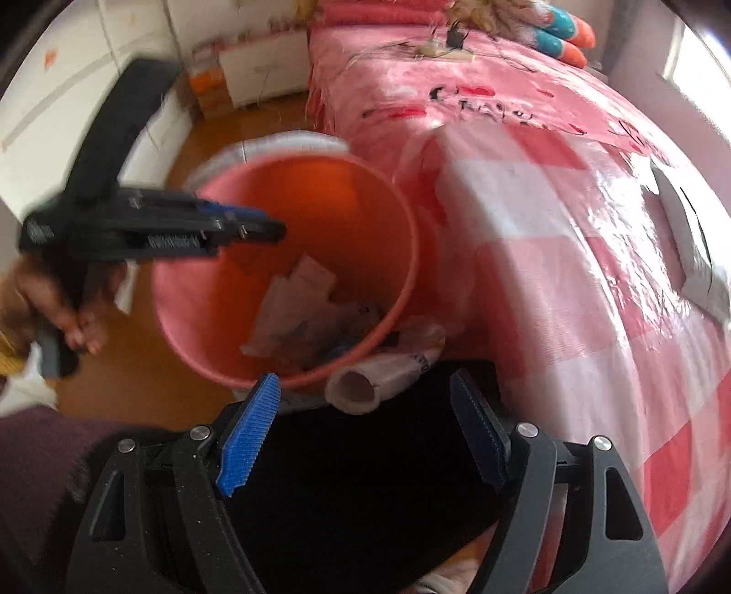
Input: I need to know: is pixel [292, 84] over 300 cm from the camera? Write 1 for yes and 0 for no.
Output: 0
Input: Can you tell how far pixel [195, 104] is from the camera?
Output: 127.5 cm
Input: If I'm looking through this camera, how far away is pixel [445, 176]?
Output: 13.2 cm
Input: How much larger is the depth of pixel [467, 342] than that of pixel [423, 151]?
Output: 2.6 cm
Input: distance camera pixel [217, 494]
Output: 4.8 cm
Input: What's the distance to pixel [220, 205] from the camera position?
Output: 17.7 cm
